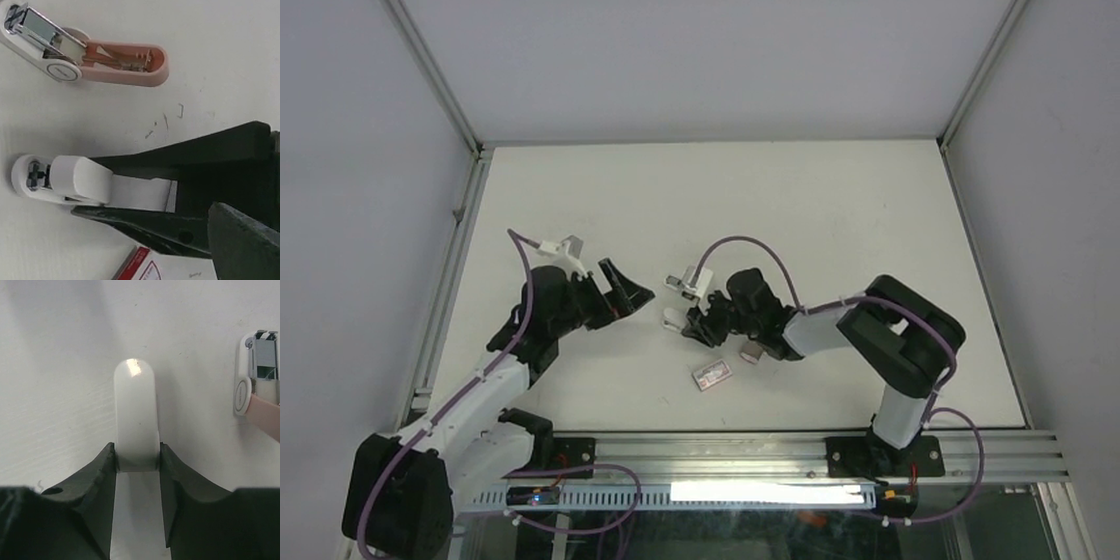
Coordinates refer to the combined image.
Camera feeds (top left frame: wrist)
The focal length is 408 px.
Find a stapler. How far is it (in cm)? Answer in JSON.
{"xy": [65, 180], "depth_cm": 22.4}
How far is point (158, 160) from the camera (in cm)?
25.5
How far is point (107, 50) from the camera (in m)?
0.260
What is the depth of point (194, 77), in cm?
40.4
